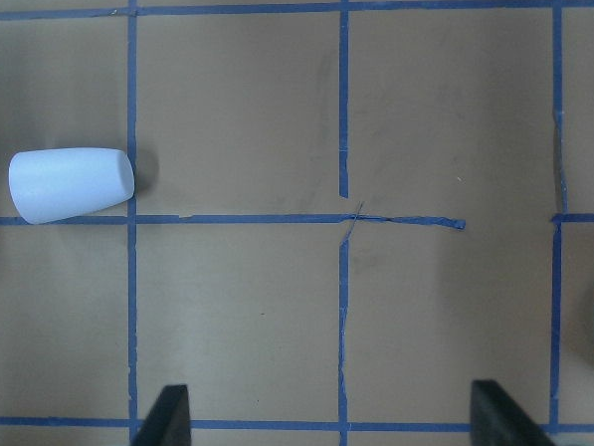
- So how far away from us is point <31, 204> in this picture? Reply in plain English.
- I'd say 18.3in.
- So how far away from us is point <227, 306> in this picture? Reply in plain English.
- I'd say 20.7in.
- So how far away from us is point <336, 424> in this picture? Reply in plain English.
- I'd say 20.6in.
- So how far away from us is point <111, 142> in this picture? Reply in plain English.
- I'd say 20.8in.
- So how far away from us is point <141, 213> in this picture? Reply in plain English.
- I'd say 20.8in.
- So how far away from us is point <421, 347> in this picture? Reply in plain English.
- I'd say 20.5in.
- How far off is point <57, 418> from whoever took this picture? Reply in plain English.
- Roughly 21.0in from the viewpoint.
